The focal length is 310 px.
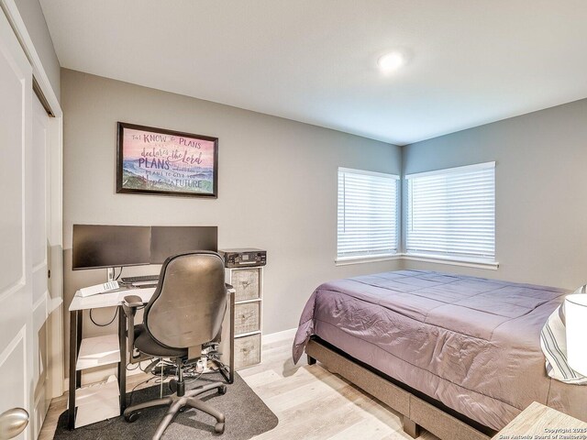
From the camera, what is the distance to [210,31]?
1935mm

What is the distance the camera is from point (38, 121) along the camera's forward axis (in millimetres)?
1941

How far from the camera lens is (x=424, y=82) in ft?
8.46

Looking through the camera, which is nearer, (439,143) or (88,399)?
(88,399)

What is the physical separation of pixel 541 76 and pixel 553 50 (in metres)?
0.42

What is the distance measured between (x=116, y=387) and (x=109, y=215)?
137 cm

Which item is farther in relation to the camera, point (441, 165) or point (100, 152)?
point (441, 165)

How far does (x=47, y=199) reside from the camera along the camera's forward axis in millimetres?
2186

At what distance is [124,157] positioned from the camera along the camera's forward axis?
262cm

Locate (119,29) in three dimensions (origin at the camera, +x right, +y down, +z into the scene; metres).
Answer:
(-1.09, -1.19, 1.93)

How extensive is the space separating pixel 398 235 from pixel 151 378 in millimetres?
3674

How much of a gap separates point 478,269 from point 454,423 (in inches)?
97.4

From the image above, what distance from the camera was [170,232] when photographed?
2.65 meters

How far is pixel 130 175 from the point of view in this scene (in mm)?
2641

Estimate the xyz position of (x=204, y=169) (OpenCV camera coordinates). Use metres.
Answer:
(-0.86, -0.49, 3.00)

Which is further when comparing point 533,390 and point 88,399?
point 88,399

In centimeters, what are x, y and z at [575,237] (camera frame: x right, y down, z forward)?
(270, 17, 295)

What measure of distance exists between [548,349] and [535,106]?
2.69m

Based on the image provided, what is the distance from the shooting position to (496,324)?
1734 millimetres

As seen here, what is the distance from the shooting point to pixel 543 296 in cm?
237

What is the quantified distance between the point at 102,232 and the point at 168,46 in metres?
1.43

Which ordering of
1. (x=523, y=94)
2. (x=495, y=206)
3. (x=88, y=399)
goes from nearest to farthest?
(x=88, y=399) < (x=523, y=94) < (x=495, y=206)

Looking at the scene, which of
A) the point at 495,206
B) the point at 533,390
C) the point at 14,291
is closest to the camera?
the point at 14,291
